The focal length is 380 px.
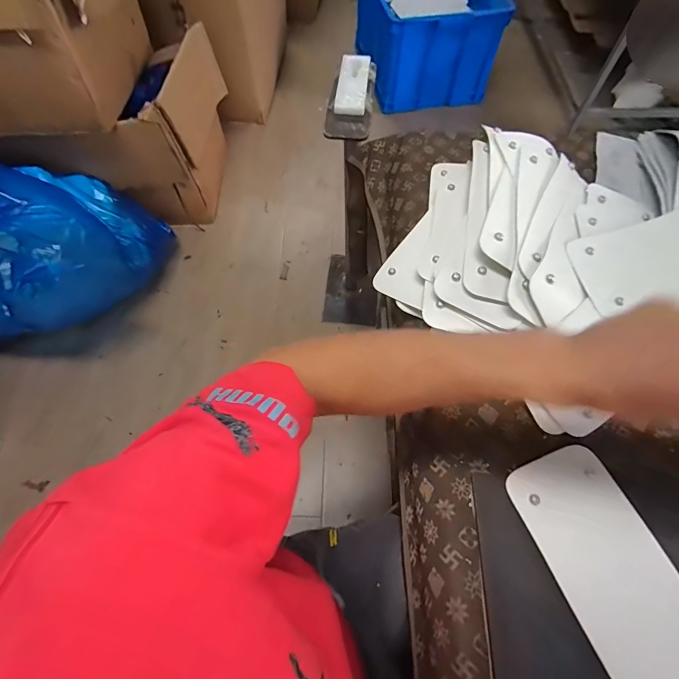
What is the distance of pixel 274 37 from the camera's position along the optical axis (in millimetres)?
1743

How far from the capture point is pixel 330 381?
0.298 m

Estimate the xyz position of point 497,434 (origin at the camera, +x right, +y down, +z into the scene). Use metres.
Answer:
(0.196, 0.117, 0.471)

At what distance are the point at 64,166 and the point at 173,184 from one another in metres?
0.314

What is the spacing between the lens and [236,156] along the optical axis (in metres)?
1.767

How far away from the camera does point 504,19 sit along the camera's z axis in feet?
5.163

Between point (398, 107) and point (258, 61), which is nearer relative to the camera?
point (258, 61)

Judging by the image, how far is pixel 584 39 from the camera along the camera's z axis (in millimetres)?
1961

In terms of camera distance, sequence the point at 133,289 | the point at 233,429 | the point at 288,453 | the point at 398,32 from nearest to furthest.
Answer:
the point at 233,429, the point at 288,453, the point at 133,289, the point at 398,32

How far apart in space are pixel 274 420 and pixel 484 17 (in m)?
2.013

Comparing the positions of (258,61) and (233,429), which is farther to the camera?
(258,61)

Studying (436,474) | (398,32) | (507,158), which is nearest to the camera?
(436,474)

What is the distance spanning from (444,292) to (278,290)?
3.304 ft

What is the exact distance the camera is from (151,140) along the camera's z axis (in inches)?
46.65

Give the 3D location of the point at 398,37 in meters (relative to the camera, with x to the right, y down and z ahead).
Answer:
(0.246, -1.262, 1.590)

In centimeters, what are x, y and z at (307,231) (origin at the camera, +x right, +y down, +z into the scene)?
(-13.1, -44.4, 156.8)

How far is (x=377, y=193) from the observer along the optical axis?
753 millimetres

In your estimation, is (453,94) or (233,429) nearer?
(233,429)

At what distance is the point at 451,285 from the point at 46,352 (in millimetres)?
1363

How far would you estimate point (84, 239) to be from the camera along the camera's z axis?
1065mm

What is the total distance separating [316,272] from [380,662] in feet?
3.985

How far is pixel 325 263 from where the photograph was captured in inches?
58.85

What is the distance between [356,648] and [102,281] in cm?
120.8
